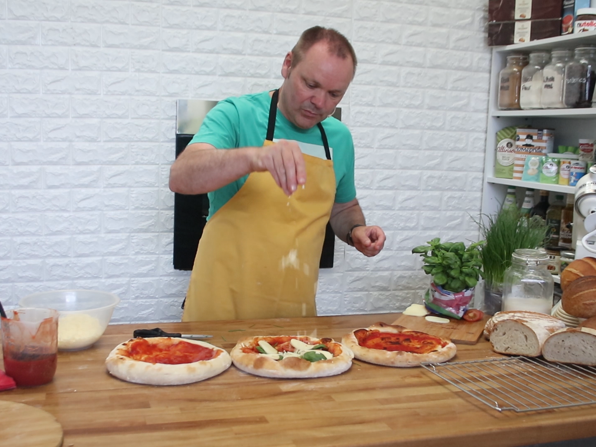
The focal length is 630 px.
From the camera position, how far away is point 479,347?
1848mm

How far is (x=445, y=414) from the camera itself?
4.37 feet

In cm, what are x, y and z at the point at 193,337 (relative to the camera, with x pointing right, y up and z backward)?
(-29, -32, -175)

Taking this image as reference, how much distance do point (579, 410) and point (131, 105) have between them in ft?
7.62

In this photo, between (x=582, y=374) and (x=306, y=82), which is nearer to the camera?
(x=582, y=374)

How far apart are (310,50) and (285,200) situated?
0.50m

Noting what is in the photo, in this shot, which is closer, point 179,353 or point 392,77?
point 179,353

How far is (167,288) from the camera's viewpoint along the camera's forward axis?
315 cm

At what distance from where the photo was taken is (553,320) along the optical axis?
1.81m

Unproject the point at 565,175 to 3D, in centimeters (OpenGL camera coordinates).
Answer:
(128, 23, -306)

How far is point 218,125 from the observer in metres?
2.11

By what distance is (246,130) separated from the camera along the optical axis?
7.17 ft

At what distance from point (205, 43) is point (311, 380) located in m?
2.04

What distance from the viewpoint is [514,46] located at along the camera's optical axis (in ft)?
11.2

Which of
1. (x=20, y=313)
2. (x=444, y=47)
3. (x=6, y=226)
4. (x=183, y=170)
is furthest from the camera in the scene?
(x=444, y=47)

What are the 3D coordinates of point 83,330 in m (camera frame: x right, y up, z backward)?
(-0.55, -0.27, -1.62)

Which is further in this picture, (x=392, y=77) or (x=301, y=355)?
(x=392, y=77)

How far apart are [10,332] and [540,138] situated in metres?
2.78

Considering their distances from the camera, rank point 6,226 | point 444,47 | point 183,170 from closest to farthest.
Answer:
point 183,170
point 6,226
point 444,47

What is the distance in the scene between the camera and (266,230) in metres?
2.14

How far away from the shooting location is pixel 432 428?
4.12 feet

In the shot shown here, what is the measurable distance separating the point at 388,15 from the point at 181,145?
1.30m

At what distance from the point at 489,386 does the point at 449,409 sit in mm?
198
